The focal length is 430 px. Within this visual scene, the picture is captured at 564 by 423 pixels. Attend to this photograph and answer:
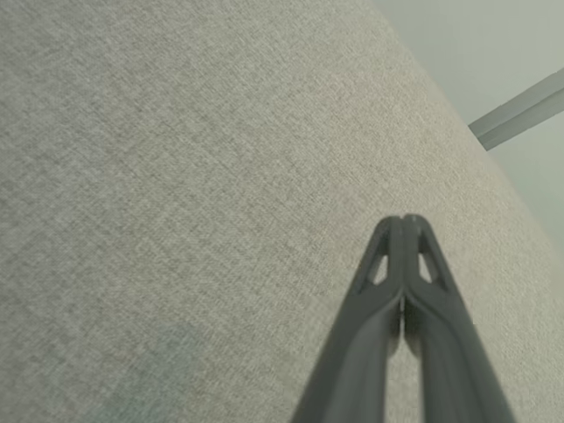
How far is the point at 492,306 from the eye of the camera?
26.5 centimetres

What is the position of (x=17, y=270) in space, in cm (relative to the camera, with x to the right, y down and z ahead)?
(-7.1, 1.6, 13.4)

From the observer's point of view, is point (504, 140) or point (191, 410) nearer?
point (191, 410)

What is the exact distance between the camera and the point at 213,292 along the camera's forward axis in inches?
6.35

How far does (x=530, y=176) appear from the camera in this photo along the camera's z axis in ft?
2.368

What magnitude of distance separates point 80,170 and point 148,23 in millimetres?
76

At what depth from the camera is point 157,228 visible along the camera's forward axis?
159 mm

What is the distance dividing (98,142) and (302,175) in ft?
0.280

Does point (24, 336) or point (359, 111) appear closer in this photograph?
point (24, 336)

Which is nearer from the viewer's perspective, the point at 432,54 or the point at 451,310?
the point at 451,310

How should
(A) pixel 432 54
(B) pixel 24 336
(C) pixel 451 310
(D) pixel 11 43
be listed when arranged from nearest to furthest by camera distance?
(C) pixel 451 310
(B) pixel 24 336
(D) pixel 11 43
(A) pixel 432 54

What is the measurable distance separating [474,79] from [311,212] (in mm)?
589

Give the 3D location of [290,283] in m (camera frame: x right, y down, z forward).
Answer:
(0.004, 0.029, 0.180)

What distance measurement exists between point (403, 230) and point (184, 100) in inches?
4.94

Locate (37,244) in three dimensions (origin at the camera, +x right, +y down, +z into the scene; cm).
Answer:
(-6.8, 0.9, 13.9)

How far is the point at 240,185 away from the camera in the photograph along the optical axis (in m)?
0.184

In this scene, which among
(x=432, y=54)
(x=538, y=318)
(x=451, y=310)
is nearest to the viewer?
(x=451, y=310)

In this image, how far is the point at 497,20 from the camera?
1.927 ft

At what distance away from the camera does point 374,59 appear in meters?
0.310

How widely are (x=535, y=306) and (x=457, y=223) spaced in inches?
4.30

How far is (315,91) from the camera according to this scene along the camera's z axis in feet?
0.792

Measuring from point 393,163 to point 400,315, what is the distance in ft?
0.652

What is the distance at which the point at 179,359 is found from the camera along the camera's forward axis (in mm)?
148
